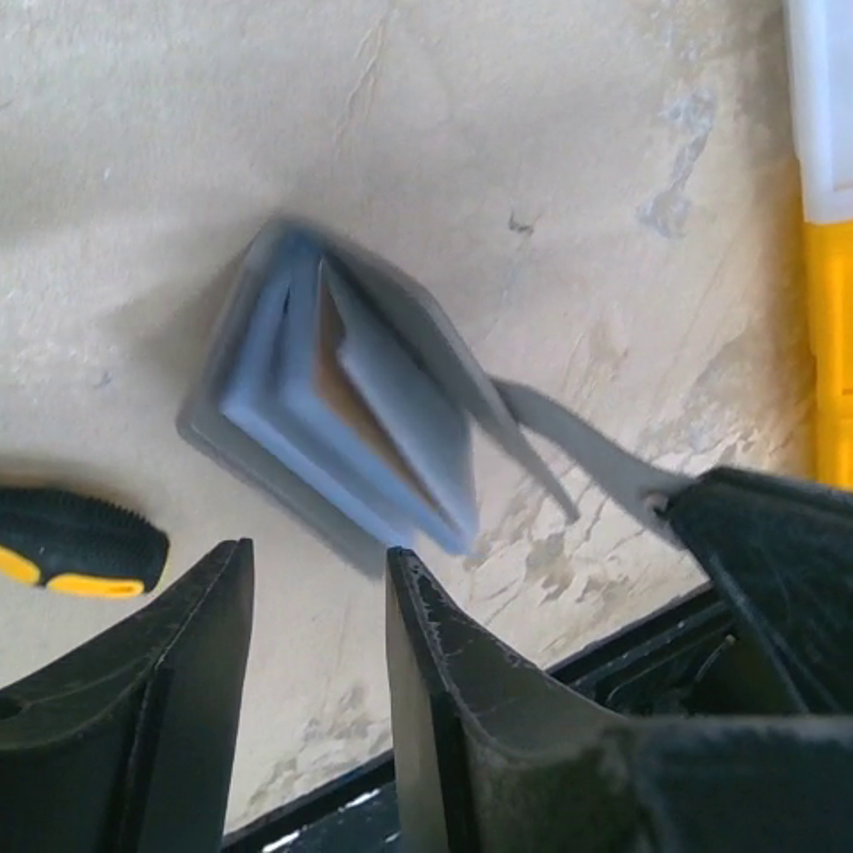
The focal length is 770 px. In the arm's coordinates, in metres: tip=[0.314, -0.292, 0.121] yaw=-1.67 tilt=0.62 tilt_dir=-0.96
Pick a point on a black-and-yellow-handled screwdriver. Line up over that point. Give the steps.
Black-and-yellow-handled screwdriver: at (61, 541)
Where the gripper would land: (156, 372)
Error right in the picture: about -0.039 m
Error up in the picture: about -0.035 m
Picture right, in the arm's axes = (cos(yaw), sin(yaw)) = (cos(-1.67), sin(-1.67)) = (-0.099, -0.995)
Picture up, in the arm's axes = (-sin(yaw), cos(yaw)) = (0.995, -0.099)
Move = error right * picture right + error up * picture up = -0.039 * (-0.099, -0.995) + (-0.035) * (0.995, -0.099) = (-0.031, 0.042) m
New position = tip + move = (0.314, -0.292) + (-0.031, 0.042) = (0.283, -0.250) m
Length of the move = sqrt((-0.031)^2 + 0.042^2) = 0.052 m
Lined up before the move (within 0.02 m)? 0.052 >= 0.02, so no
